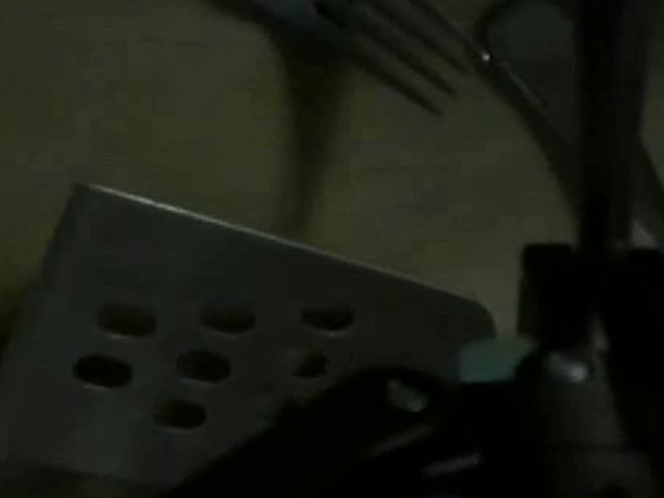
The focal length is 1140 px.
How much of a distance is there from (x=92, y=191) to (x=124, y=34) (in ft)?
0.126

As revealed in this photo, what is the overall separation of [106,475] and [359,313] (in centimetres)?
8.9

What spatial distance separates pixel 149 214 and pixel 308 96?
1.93 inches

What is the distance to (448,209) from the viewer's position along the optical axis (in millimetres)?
301

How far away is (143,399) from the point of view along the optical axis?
31.2 centimetres

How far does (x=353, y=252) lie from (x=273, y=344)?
0.110 ft

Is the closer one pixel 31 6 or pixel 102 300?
pixel 31 6

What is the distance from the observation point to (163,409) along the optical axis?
317 mm

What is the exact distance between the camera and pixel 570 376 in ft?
0.414

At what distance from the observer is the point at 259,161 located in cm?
29.2

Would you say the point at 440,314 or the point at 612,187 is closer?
the point at 612,187

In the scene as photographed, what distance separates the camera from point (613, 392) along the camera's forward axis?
127 mm

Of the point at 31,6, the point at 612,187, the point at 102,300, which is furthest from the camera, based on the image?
the point at 102,300

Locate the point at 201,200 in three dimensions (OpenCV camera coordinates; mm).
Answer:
(-34, -13, 297)

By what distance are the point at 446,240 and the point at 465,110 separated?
0.125ft

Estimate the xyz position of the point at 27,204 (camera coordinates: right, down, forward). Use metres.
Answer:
(-0.078, -0.012, 0.296)

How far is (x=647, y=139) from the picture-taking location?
0.959 ft

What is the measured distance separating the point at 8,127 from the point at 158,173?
38 mm

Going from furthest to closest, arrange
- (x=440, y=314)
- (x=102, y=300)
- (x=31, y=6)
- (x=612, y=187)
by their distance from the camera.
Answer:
(x=440, y=314) → (x=102, y=300) → (x=31, y=6) → (x=612, y=187)

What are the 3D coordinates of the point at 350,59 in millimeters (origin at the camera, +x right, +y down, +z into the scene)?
(5, -47, 278)

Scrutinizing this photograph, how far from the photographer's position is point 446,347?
322 millimetres

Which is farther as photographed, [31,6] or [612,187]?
[31,6]

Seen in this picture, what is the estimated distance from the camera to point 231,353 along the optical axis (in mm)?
310
